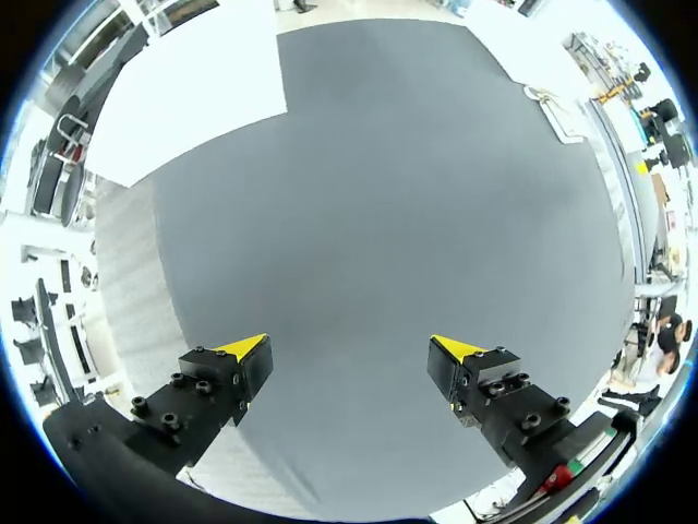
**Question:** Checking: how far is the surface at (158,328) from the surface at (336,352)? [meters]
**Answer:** approx 0.329 m

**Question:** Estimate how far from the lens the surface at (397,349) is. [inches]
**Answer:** Looks like 12.2 in.

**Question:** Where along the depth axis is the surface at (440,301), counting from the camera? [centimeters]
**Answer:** It's roughly 31.7 cm from the lens.

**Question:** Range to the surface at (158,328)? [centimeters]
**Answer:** Around 30.1 cm.

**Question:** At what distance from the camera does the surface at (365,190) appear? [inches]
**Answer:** Its depth is about 12.7 in.

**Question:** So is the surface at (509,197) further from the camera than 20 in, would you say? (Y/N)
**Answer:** N

